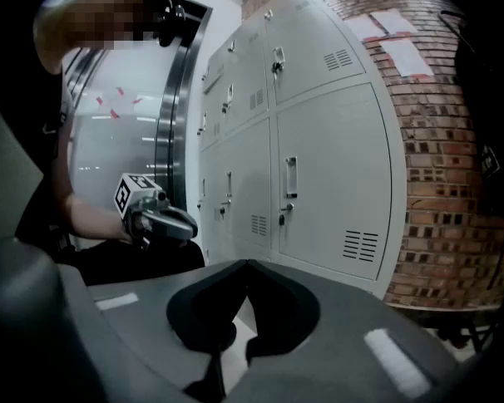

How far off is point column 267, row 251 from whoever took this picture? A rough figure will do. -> 39 cm
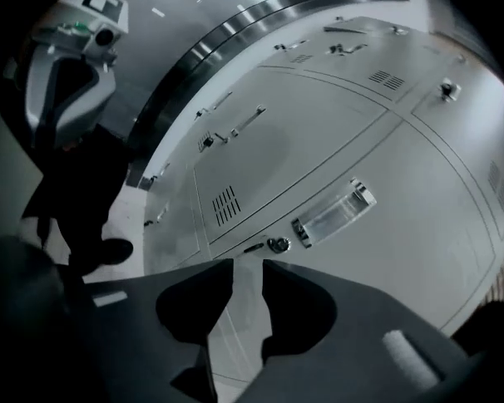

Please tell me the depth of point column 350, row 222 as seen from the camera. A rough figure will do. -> 13 cm
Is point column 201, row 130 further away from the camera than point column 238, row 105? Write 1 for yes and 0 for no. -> 1
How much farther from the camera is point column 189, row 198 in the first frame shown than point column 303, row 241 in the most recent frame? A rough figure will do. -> 62 cm
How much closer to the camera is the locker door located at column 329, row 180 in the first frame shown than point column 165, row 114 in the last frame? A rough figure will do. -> 19 cm
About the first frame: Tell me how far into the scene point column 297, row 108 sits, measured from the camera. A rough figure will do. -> 29 cm
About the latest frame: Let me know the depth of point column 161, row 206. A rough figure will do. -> 46 cm
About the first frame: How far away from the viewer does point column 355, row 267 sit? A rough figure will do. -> 22 cm
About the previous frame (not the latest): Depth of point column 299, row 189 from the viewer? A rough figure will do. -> 31 cm
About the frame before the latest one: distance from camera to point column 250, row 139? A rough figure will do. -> 43 cm
